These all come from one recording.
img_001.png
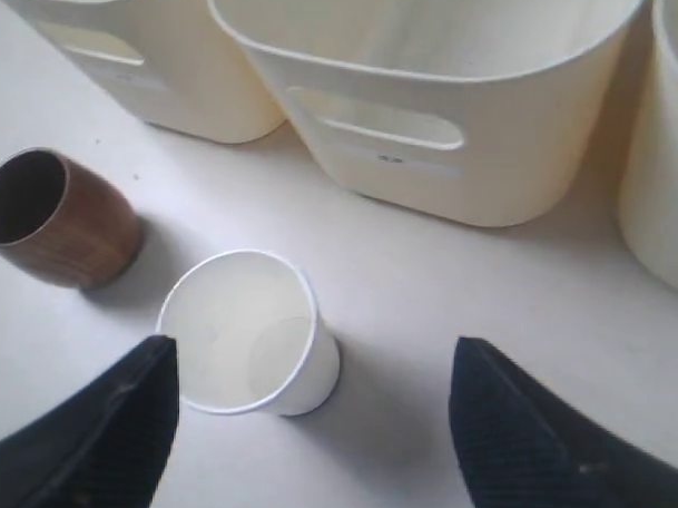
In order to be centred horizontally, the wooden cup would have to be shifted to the right.
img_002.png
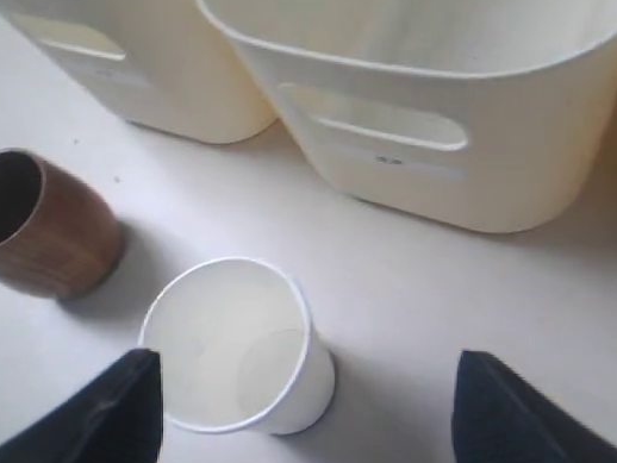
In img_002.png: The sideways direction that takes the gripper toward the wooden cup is left.
